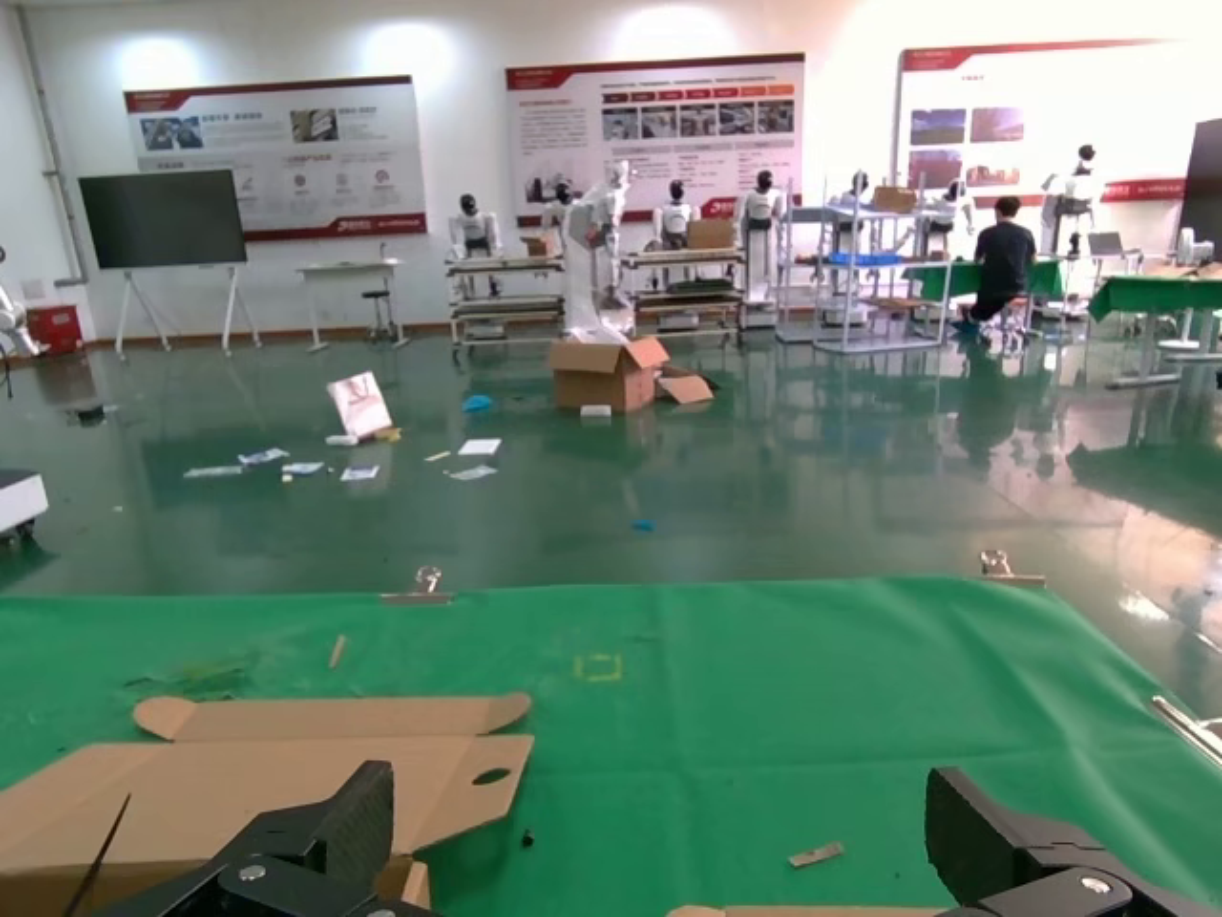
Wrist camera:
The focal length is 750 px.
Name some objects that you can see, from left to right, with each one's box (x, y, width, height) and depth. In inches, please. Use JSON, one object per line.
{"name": "open brown cardboard box", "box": [0, 693, 533, 224], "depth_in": 20.0}
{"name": "red box", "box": [27, 306, 55, 49], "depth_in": 265.0}
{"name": "black display screen", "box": [80, 170, 166, 99], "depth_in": 261.3}
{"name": "wall poster board", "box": [124, 76, 304, 165], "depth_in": 270.9}
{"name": "black stool", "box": [361, 288, 46, 58], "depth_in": 294.6}
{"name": "metal binder clip", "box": [382, 565, 71, 41], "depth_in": 31.6}
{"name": "white humanoid robot", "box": [451, 193, 51, 103], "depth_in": 280.9}
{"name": "wall poster board", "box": [506, 53, 298, 172], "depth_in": 272.9}
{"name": "flattened cardboard box", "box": [550, 338, 118, 75], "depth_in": 170.4}
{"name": "white humanoid robot", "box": [653, 180, 46, 105], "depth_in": 273.0}
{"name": "white humanoid robot", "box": [733, 170, 52, 136], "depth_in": 275.2}
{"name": "wall poster board", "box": [895, 40, 319, 164], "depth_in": 259.3}
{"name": "white humanoid robot", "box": [1041, 145, 57, 113], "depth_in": 257.6}

